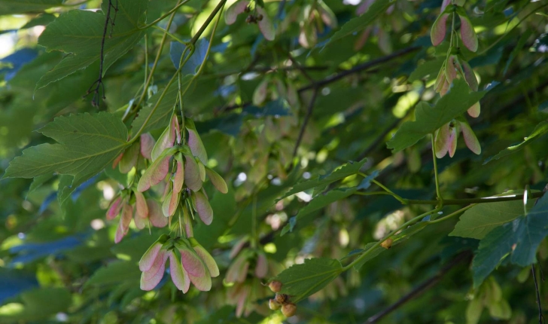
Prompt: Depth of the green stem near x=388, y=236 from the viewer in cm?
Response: 59.4 cm

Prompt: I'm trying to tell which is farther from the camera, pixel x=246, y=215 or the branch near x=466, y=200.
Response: pixel x=246, y=215

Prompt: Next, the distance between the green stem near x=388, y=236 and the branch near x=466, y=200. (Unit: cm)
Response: 6.3 cm

